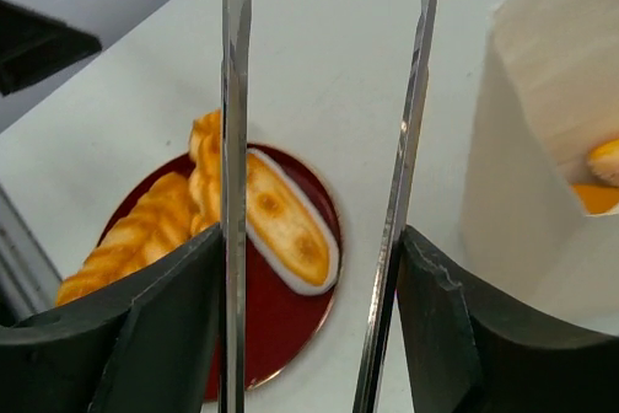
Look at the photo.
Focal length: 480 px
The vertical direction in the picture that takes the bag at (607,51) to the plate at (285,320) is down.
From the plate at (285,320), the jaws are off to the right as seen in the photo.
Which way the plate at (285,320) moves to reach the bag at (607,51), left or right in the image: right.
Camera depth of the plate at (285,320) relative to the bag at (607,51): farther.
